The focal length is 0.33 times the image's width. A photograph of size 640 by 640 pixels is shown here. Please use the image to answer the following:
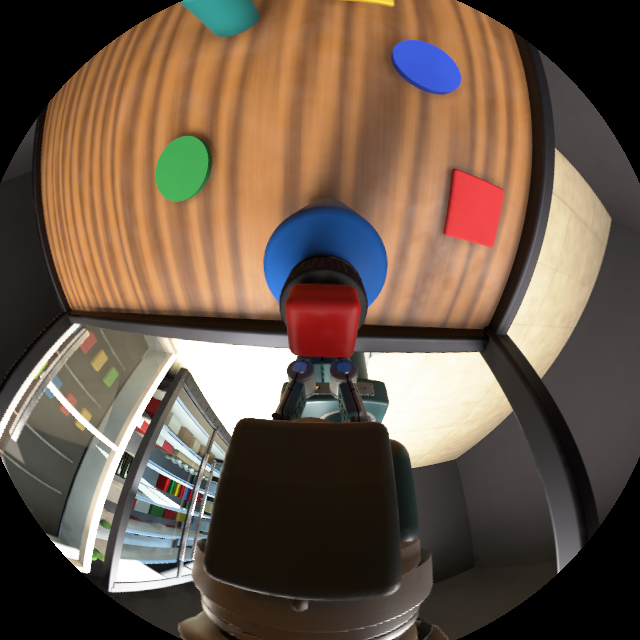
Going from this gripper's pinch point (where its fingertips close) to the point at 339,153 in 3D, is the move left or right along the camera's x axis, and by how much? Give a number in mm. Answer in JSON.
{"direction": "right", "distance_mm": 19}

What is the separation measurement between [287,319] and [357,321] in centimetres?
2.0

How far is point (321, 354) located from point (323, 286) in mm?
22

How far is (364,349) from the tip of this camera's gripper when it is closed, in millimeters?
193

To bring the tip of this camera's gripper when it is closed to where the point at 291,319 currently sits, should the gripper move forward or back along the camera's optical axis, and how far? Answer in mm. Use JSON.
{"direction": "back", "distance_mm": 60}

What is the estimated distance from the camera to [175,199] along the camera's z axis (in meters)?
0.195

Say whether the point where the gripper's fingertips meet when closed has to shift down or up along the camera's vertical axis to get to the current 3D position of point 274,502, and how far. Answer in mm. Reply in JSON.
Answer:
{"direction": "down", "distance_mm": 16}

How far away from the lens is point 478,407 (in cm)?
207.9

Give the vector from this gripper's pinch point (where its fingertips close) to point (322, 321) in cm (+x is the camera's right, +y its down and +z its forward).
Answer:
(-0.2, -1.3, -6.0)

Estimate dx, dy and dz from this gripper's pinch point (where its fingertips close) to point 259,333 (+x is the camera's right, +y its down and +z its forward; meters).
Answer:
(-0.089, 0.006, 0.172)

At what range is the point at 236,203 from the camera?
0.214m

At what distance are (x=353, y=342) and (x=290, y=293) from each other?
0.025 meters

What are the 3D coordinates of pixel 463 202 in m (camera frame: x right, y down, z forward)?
(0.176, -0.144, 0.186)

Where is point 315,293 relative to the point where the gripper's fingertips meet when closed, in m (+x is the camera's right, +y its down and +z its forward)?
(-0.004, -0.021, -0.059)

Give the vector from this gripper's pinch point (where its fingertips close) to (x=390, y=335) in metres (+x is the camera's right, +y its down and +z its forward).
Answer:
(0.099, 0.009, 0.169)

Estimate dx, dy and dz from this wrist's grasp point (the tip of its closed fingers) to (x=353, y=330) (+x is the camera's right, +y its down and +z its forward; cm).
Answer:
(0.8, -1.0, -5.8)

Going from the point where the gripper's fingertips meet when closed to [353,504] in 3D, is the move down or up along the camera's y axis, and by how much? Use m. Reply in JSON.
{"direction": "down", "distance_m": 0.016}

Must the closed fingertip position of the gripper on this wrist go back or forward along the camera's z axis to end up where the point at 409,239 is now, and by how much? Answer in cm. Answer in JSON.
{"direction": "forward", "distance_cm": 11.2}

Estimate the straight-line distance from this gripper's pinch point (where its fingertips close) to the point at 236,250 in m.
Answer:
0.200

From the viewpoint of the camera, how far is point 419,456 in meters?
3.064
